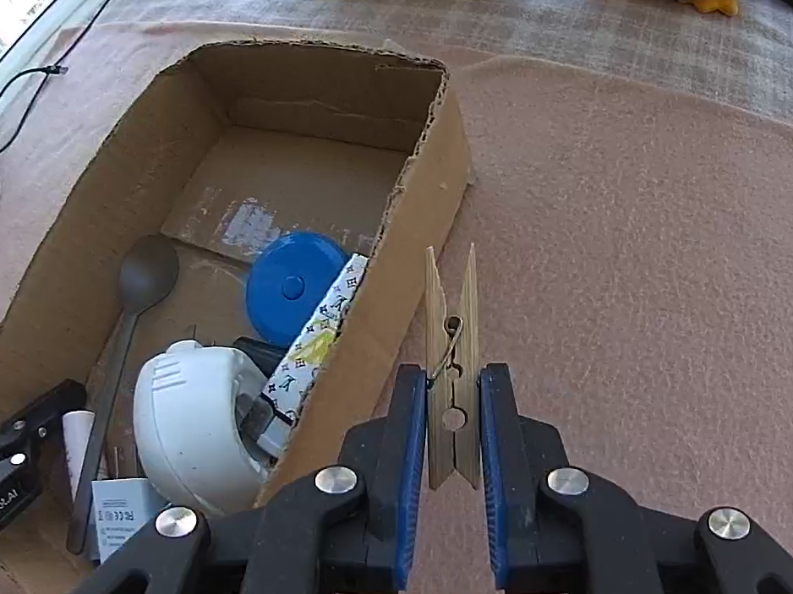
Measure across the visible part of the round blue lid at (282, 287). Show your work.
Real size ≈ 4.9 cm
Opposite edges: (254, 331), (319, 233)
Size in the image = √((319 − 254)² + (331 − 233)²) = 118 px
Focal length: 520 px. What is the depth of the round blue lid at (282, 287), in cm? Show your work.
Distance = focal length × real size ÷ size in the image = 520 × 4.9 ÷ 118 = 21.6 cm
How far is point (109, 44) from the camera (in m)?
0.398
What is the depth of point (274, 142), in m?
0.272
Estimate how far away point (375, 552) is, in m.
0.065
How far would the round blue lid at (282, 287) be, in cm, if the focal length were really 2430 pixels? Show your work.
Distance = focal length × real size ÷ size in the image = 2430 × 4.9 ÷ 118 = 100.9 cm
